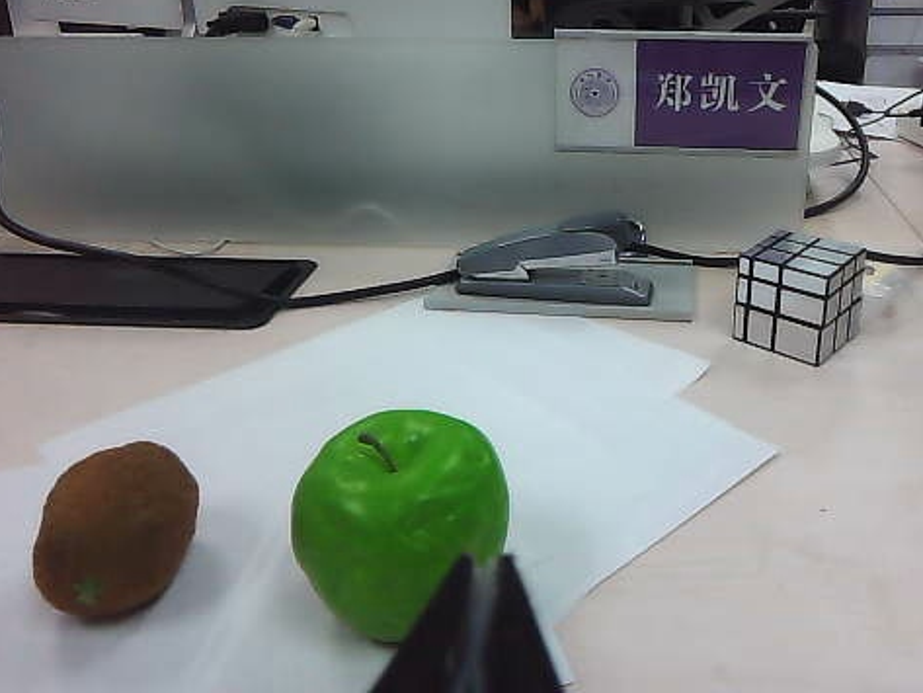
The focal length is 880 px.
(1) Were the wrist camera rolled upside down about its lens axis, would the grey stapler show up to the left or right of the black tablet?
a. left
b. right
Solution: a. left
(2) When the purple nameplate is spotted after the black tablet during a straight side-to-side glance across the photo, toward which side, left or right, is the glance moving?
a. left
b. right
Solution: b. right
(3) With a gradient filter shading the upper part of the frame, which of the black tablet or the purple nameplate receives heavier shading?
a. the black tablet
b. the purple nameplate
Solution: b. the purple nameplate
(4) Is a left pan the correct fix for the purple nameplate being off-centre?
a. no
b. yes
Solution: a. no
